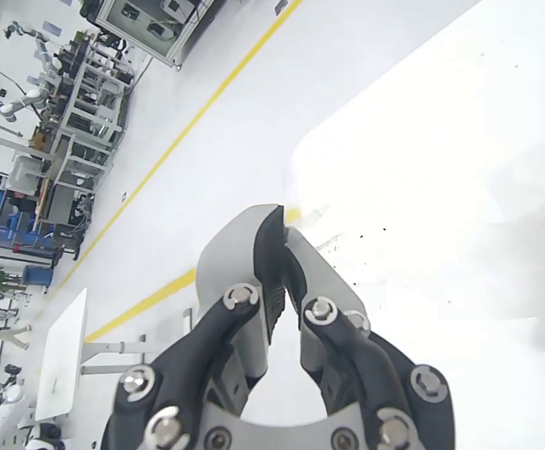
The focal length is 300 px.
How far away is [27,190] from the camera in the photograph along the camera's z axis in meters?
4.504

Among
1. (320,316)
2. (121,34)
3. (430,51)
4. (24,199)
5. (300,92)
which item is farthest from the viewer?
(24,199)

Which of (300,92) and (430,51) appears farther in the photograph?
(300,92)

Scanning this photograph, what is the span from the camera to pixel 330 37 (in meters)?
1.586

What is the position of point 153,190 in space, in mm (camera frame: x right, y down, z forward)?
(-1158, -331, 2942)

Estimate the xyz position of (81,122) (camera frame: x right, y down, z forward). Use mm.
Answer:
(-2831, -1513, 4450)

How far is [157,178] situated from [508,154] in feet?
9.780

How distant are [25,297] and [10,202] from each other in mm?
1949

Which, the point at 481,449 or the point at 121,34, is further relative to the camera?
the point at 121,34

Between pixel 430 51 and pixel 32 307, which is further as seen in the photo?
pixel 32 307

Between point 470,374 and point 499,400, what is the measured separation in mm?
37

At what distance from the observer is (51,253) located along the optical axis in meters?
5.313

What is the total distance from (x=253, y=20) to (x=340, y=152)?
7.429 feet

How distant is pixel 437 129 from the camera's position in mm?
428

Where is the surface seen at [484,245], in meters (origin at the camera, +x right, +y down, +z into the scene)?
(0.261, 0.025, 0.350)

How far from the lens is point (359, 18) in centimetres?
146.8

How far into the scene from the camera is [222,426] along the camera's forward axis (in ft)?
0.212

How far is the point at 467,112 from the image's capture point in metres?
0.402

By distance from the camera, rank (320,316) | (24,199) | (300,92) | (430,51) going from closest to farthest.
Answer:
(320,316), (430,51), (300,92), (24,199)

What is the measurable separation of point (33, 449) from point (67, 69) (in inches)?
198.47

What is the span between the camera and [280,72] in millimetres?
1853

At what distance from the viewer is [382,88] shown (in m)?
0.518

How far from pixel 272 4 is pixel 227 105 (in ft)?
2.597
